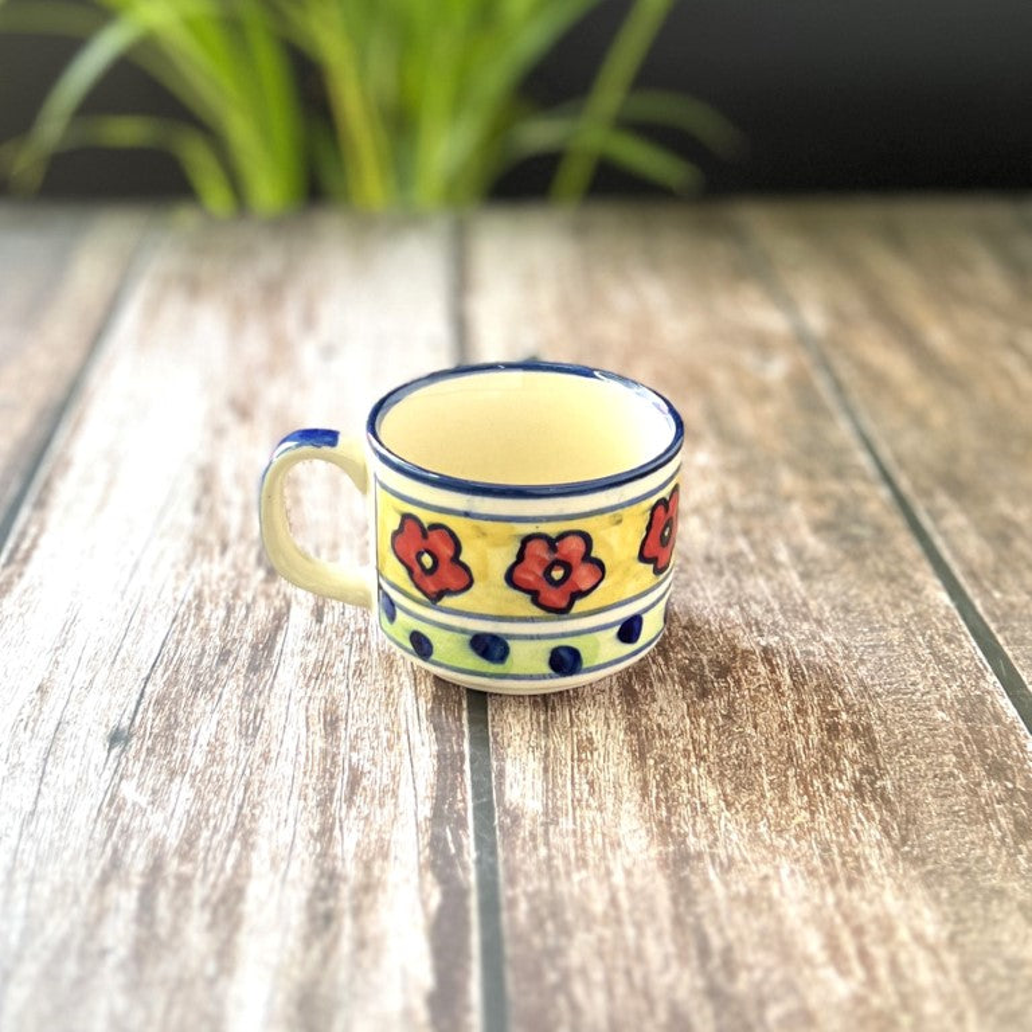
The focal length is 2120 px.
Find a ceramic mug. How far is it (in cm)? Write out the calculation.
Position in the image: (503, 520)
Edge pixels: (261, 512), (676, 528)
Span in the image = √((676 − 261)² + (528 − 512)²) = 415 px
Physical span ≈ 10.4 cm
Depth = focal length × physical span / span in the image = 2120 × 10.4 / 415 = 53.1 cm
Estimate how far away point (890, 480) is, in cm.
67.3
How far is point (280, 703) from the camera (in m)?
0.544
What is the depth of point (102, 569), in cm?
60.8
